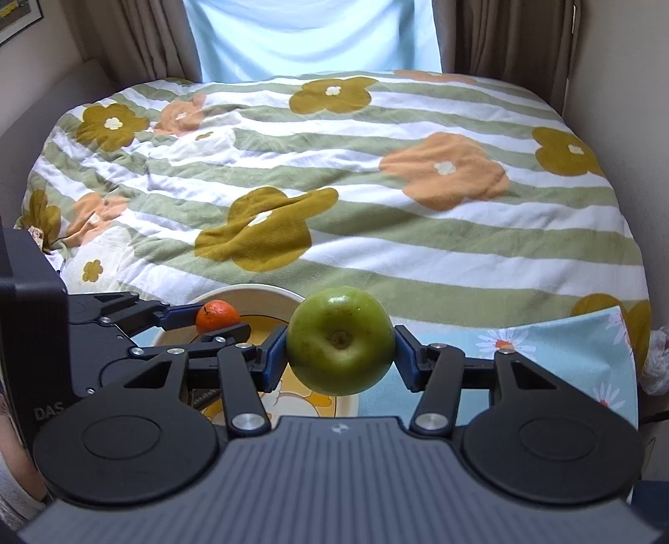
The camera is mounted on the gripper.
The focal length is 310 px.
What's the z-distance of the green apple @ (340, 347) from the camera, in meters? ~0.113 meters
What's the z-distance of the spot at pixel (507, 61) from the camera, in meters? ~0.892 meters
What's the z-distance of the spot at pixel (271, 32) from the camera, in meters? ~1.082 meters
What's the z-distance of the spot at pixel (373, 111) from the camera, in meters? ~0.785 meters
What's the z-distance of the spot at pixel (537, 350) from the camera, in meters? ~0.241 meters
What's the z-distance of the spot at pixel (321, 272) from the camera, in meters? ~0.523 meters
